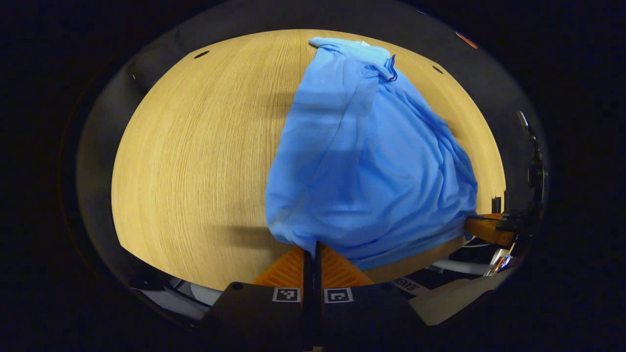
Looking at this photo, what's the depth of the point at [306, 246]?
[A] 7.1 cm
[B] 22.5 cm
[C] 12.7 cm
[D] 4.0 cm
C
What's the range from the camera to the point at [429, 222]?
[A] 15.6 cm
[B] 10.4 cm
A
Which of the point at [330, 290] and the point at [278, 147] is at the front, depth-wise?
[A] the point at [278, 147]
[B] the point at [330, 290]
B
